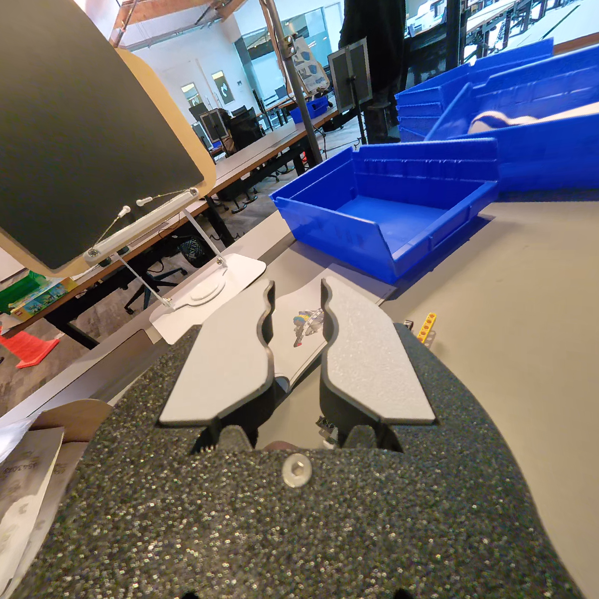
Q: the camera and the spot at pixel (354, 126) less than 340 centimetres apart? Yes or no?
A: No.
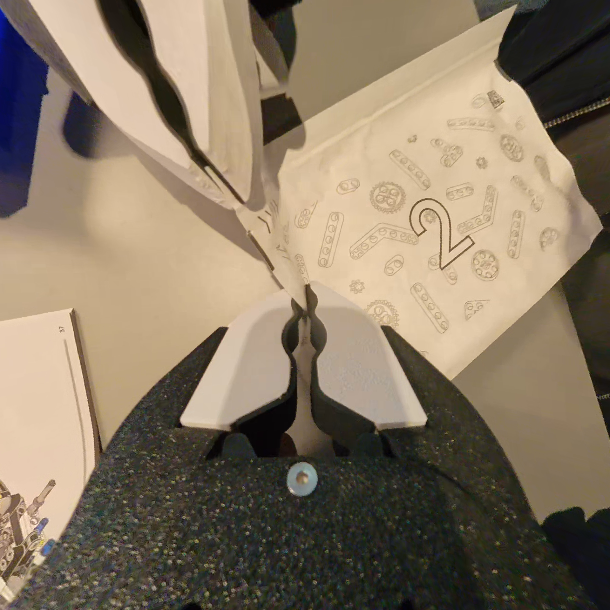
Q: the camera and the spot at pixel (30, 350) less than 10 centimetres apart? Yes or no?
A: No.
